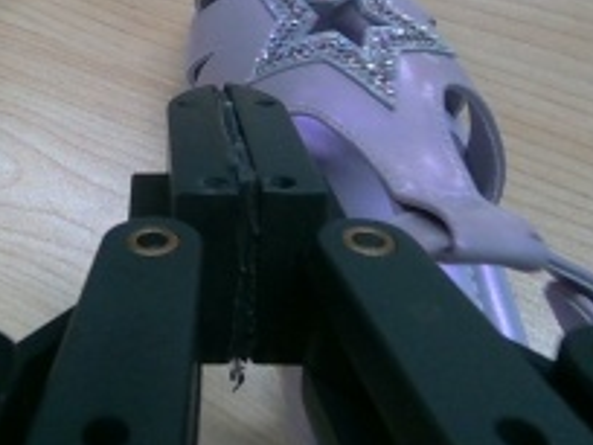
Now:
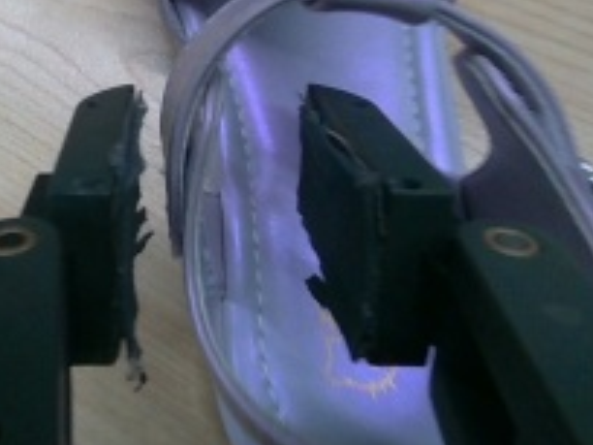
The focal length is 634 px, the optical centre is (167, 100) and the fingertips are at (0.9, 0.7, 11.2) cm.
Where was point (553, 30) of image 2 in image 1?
[580, 216]
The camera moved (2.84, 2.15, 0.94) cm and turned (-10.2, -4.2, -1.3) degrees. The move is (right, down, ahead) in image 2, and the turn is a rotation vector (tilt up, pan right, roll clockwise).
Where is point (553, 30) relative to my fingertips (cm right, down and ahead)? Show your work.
Match in image 1: (580, 216)
Lens distortion: small
Without the rotation = (580, 216) rotated by (10.2, 4.2, 1.3) degrees = (640, 115)
Shift in x = 640 − 553 = 87 px
Pixels from centre = 640 − 167 = 473 px
Depth = (focal length × move right − pixels from centre × move ahead) / shift = (634 × 2.84 − 473 × 0.94) / 87 = (1800.56 − 444.62) / 87 = 1355.94 / 87 = 15.6 cm
Right of the camera = (x − centre x) × depth / focal length = (553 − 167) × 15.6 / 634 = 9.5 cm
Down from the camera = (y − centre y) × depth / focal length = (30 − 100) × 15.6 / 634 = -1.7 cm
From the fingertips = (right, down, depth) − fingertips = (9.5, -1.7, 15.6) − (0.9, 0.7, 11.2) = (8.6, -2.4, 4.4) cm
Would closing now pinch that exact spot? no
